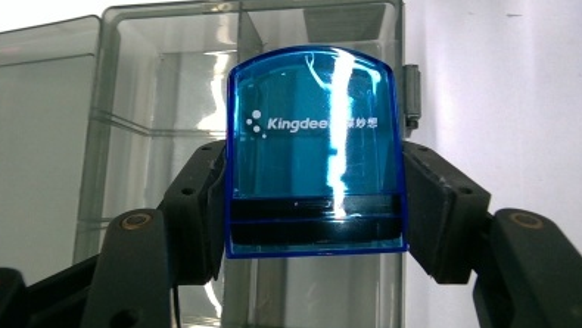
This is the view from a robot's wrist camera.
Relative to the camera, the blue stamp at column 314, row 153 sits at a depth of 84 mm.
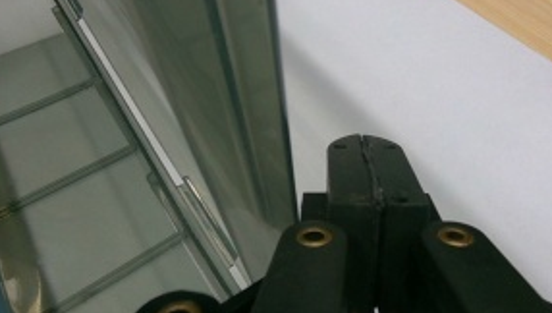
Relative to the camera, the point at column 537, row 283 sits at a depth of 140 mm.
